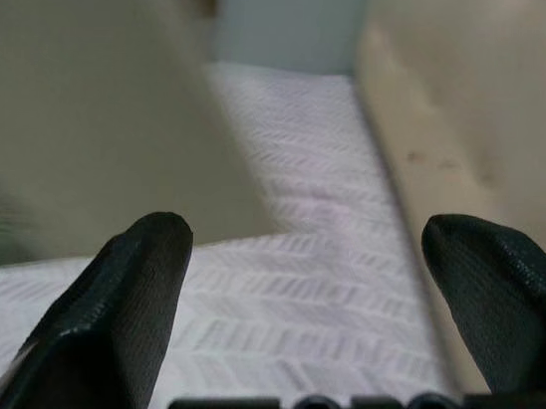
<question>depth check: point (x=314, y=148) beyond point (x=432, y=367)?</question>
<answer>Yes.</answer>
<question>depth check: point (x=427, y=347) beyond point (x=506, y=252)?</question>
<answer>Yes.</answer>
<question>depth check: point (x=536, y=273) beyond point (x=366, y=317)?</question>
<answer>No.</answer>
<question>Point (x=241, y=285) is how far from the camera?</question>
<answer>0.436 m.</answer>
